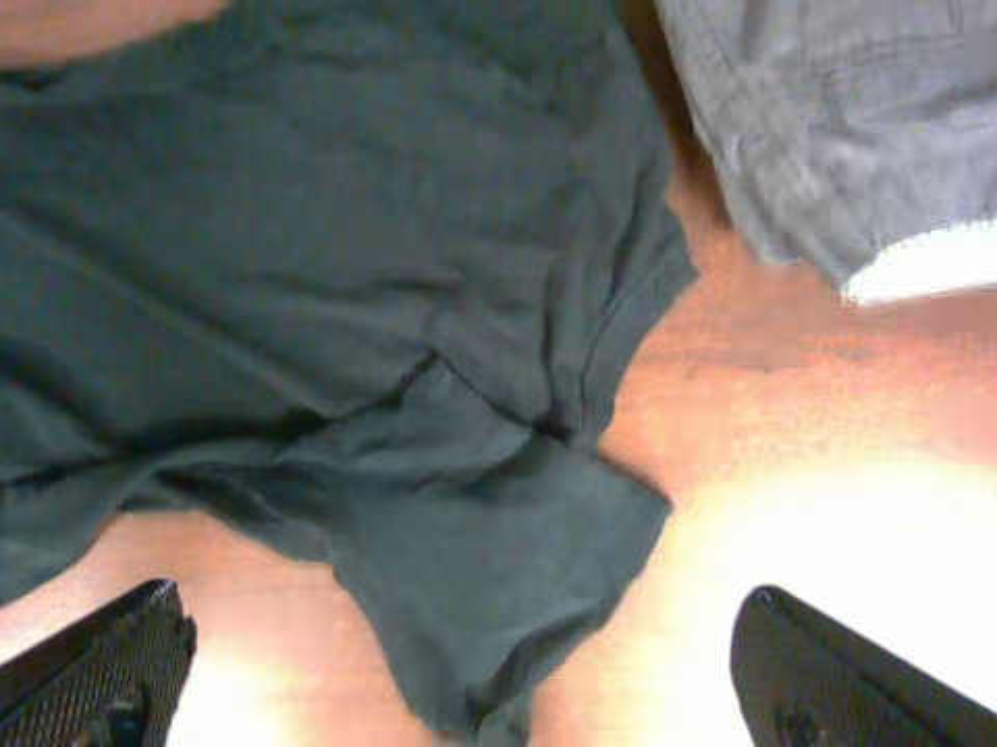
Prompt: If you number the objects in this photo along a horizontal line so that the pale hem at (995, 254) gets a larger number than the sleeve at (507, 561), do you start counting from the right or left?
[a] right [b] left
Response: [b]

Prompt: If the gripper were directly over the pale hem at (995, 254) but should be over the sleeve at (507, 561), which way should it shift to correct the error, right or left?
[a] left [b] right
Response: [a]

